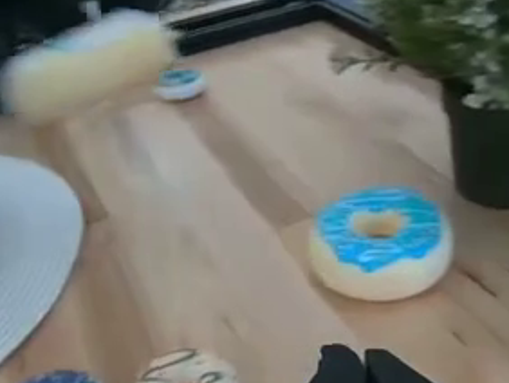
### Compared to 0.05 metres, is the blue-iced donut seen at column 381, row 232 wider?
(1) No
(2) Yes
2

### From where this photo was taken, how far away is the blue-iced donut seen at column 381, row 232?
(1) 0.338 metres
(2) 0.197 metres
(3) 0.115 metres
1

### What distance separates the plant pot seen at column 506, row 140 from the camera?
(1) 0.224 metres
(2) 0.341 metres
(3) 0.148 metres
2

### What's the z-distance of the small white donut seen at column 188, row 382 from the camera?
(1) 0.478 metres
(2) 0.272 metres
2

